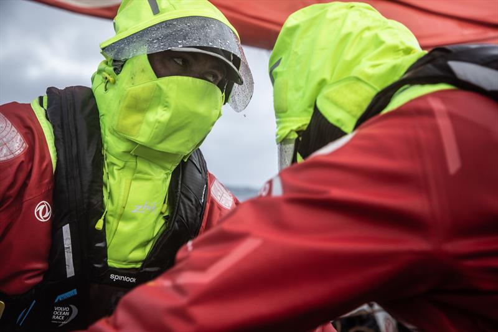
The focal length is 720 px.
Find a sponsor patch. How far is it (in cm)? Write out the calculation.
Position in the image: (221, 195)
Endpoints: (213, 181), (231, 208)
Apparent size = √((231 − 213)² + (208 − 181)²) = 32 px
Physical size ≈ 6.5 cm
Depth = focal length × physical size / apparent size = 720 × 6.5 / 32 = 146.2 cm
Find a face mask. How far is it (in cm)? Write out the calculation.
Position in the image: (156, 109)
Endpoints: (96, 99), (216, 119)
Apparent size = √((216 − 96)² + (119 − 99)²) = 122 px
Physical size ≈ 20.8 cm
Depth = focal length × physical size / apparent size = 720 × 20.8 / 122 = 122.8 cm
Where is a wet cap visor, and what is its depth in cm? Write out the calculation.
Position in the image: (188, 40)
Endpoints: (102, 43), (248, 65)
Apparent size = √((248 − 102)² + (65 − 43)²) = 148 px
Physical size ≈ 24.9 cm
Depth = focal length × physical size / apparent size = 720 × 24.9 / 148 = 121.1 cm
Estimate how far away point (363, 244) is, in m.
0.753
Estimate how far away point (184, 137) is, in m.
1.275
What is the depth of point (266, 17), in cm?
180.3
